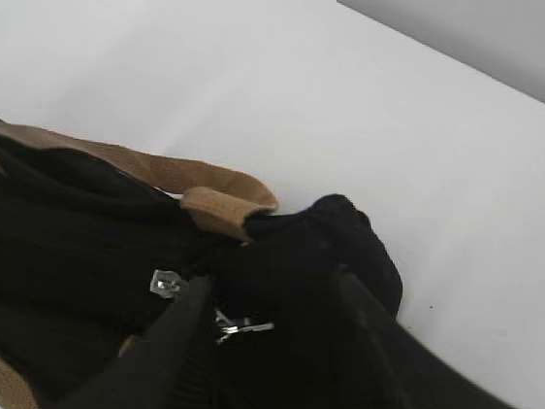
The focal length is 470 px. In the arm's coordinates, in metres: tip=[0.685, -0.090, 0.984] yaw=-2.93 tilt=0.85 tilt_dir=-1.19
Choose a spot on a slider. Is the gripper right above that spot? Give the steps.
Slider: pixel (169, 282)
Where the gripper would land: (327, 379)
Error right in the image: about -0.037 m
Error up in the image: about 0.017 m
Image right, in the arm's axes = (cos(yaw), sin(yaw)) = (cos(-2.93), sin(-2.93)) = (-0.978, -0.210)
Image up, in the arm's axes = (-sin(yaw), cos(yaw)) = (0.210, -0.978)
Move = error right * image right + error up * image up = -0.037 * (-0.978, -0.210) + 0.017 * (0.210, -0.978) = (0.040, -0.009) m
Target = tip + move = (0.685, -0.090) + (0.040, -0.009) = (0.725, -0.099) m
Distance to move = sqrt(0.040^2 + (-0.009)^2) = 0.041 m
Lined up (within 0.02 m)? 0.041 >= 0.02, so no
